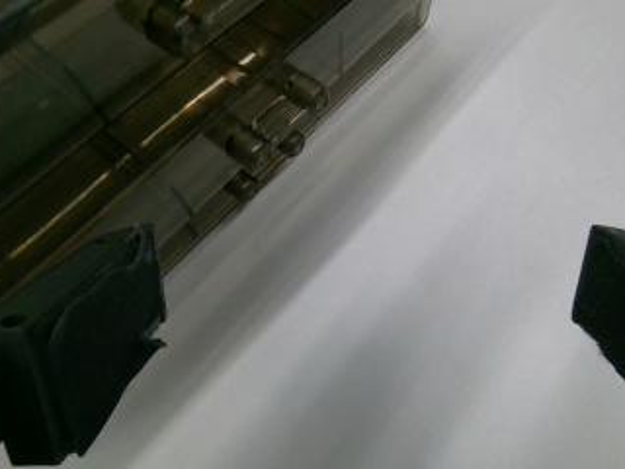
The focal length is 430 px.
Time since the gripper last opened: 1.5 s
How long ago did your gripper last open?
My gripper last opened 1.5 seconds ago.
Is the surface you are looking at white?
Yes, it's white.
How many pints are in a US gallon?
There are 8 pints in a US gallon.
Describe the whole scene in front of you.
A translucent, smoky brown plastic object with several small cylindrical pegs takes up the upper left of the view. It rests on a plain white surface with soft grey shadows across it. My two dark gripper fingers are visible at the left and right sides, spread apart.
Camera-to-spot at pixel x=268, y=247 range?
0.169 m
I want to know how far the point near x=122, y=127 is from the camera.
0.116 m
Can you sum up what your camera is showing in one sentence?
A see-through, brownish plastic object with small round pegs lies on a white surface, with two dark gripper fingers at the edges of the view.
